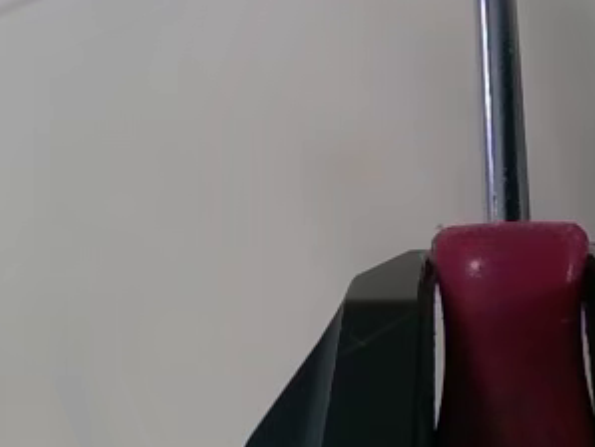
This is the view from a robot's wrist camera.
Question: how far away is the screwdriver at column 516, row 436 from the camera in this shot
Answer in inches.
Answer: about 3.0 in

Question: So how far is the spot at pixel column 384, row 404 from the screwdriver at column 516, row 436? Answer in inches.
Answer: about 0.8 in

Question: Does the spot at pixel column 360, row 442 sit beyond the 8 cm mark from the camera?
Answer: no

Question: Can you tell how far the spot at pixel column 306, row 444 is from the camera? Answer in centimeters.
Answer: about 6.5 cm

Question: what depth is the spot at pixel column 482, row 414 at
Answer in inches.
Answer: about 3.1 in

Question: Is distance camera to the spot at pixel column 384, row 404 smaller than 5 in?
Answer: yes

